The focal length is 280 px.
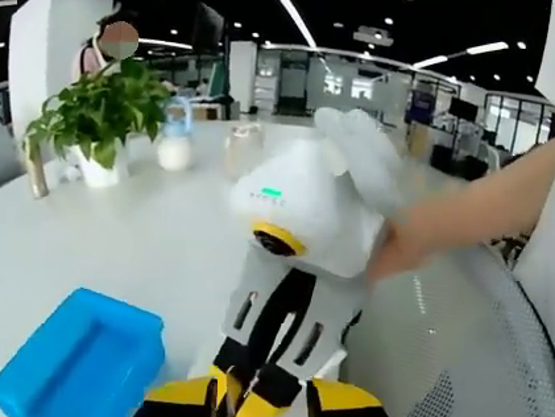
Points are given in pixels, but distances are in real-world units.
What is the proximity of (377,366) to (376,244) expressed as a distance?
19.0cm

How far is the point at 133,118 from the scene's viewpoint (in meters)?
0.570

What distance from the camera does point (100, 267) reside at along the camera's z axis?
35.6cm

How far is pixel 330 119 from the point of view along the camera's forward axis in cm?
12.3

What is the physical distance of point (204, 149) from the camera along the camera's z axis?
989mm

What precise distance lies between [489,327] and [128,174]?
83.9 centimetres

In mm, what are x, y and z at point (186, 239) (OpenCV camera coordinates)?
(-152, 50, 447)

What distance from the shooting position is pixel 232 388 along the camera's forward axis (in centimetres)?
14.6

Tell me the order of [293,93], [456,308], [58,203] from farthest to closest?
[293,93], [58,203], [456,308]

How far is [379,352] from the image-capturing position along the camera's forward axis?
10.42 inches

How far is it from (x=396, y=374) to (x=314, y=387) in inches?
8.30

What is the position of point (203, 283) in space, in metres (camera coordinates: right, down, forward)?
(-0.099, 0.099, 0.354)

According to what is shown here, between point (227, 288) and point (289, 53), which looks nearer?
point (227, 288)

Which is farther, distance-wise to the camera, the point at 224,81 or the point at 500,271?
the point at 224,81

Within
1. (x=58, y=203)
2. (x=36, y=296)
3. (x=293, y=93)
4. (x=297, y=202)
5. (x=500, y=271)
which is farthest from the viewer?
(x=293, y=93)

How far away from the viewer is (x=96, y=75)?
517 millimetres

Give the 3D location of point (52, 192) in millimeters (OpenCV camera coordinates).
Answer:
(-647, -73, 611)

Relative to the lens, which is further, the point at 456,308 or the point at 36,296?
the point at 36,296

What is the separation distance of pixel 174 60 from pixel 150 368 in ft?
19.422

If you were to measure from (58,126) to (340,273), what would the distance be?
0.688m

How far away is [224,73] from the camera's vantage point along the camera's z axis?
184.0cm

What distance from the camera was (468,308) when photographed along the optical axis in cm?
19.7

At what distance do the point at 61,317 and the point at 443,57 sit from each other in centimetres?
590.3
